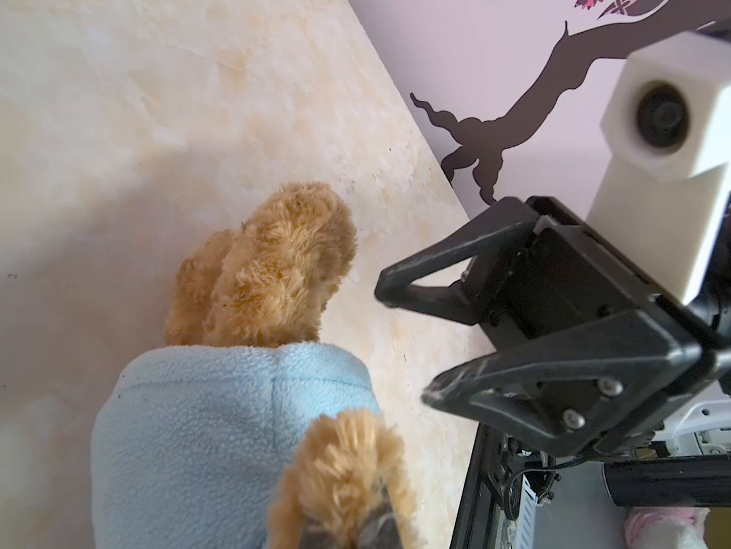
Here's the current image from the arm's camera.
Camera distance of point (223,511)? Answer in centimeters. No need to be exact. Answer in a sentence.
Point (223,511) is at a depth of 11 centimeters.
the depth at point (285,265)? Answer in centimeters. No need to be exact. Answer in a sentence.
The camera is separated from point (285,265) by 17 centimeters.
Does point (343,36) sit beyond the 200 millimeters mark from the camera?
Yes
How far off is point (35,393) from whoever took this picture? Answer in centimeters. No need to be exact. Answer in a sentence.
Measured from the camera, point (35,393) is 17 centimeters away.
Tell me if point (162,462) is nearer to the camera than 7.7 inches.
Yes
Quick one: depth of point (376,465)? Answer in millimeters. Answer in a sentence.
Measured from the camera, point (376,465) is 81 millimeters away.
